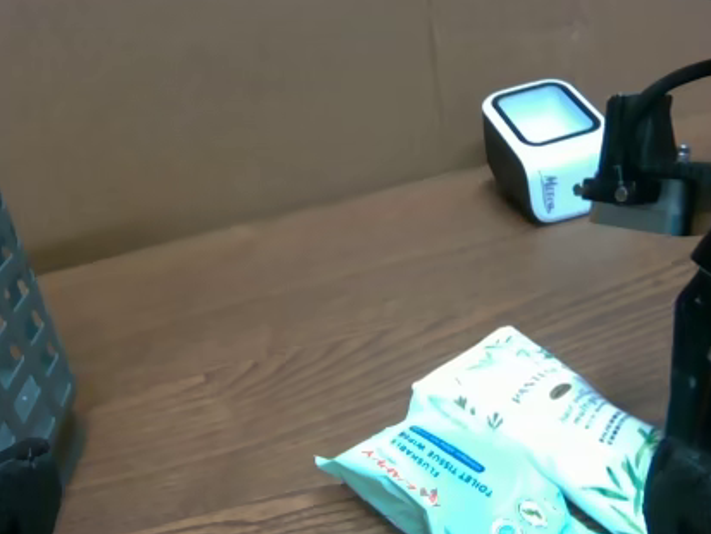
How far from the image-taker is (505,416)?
0.276m

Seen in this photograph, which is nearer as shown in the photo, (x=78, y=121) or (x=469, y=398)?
(x=469, y=398)

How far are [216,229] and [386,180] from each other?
0.202 metres

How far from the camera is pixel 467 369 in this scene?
0.327 metres

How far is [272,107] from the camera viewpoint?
0.586m

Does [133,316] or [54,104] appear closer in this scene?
[133,316]

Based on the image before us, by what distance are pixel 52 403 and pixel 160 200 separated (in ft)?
1.133

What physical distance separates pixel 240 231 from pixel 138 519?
35.6cm

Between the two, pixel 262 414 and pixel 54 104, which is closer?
pixel 262 414

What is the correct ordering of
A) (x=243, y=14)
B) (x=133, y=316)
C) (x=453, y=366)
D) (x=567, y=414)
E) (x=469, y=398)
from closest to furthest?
(x=567, y=414) → (x=469, y=398) → (x=453, y=366) → (x=133, y=316) → (x=243, y=14)

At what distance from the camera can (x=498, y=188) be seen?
0.566 metres

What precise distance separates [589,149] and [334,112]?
0.852ft

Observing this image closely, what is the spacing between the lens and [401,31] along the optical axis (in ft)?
1.849

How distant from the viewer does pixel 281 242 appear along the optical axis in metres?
0.567

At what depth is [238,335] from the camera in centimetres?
43.8

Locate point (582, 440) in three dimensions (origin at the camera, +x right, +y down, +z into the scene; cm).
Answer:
(9.8, 7.5, 24.3)

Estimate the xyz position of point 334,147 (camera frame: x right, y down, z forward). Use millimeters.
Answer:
(-23, -130, 612)

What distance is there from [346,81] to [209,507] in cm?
43.4

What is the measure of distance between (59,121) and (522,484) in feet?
1.843

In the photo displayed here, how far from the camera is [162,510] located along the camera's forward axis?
303mm

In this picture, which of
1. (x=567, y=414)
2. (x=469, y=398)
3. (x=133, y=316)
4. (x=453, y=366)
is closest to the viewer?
(x=567, y=414)

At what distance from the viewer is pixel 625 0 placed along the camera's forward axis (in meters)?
0.570

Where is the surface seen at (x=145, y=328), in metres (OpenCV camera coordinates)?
(-0.180, 0.052, 0.474)
